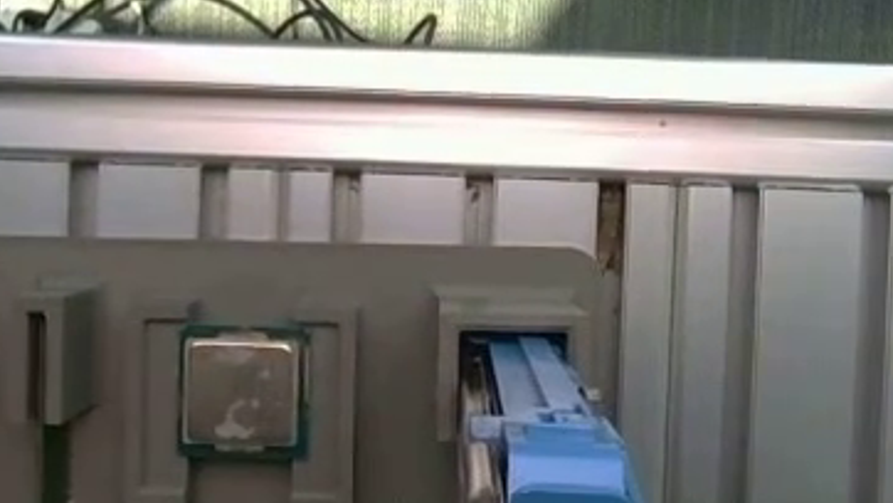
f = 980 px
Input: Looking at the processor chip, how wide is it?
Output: 34 millimeters
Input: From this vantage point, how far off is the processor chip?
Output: 272 millimeters
